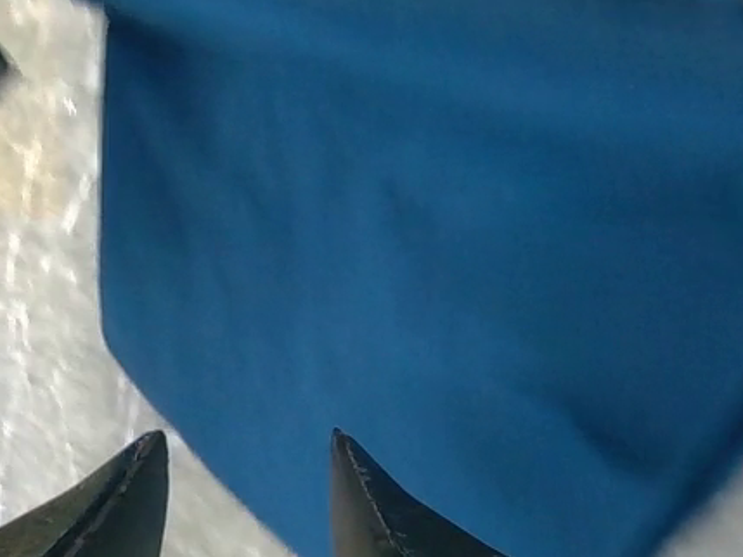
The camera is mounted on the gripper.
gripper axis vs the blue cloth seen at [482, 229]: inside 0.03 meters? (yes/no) No
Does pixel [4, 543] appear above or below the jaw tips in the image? Below
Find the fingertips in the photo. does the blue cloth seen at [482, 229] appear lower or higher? Higher
